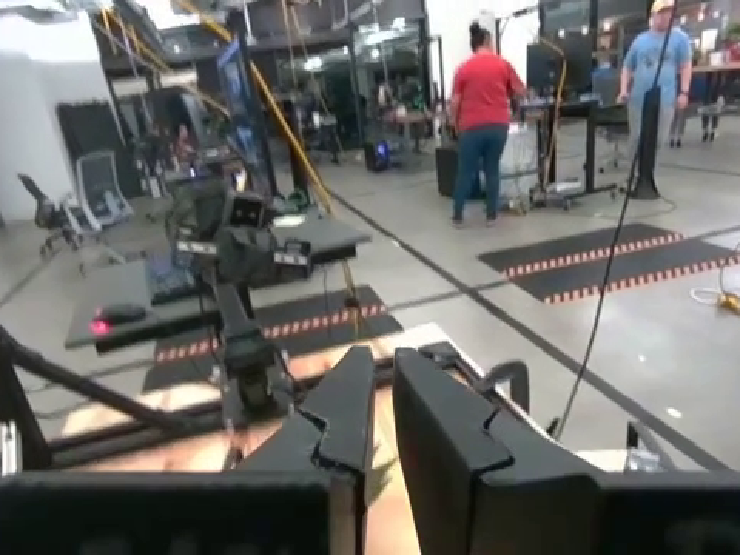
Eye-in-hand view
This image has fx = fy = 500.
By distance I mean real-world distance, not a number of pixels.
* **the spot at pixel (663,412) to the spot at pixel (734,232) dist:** 2.55 m
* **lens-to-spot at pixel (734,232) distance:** 3.97 m
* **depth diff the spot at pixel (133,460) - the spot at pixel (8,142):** -4.32 m
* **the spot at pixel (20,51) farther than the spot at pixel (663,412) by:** 2.70 m
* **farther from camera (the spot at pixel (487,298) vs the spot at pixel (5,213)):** the spot at pixel (5,213)
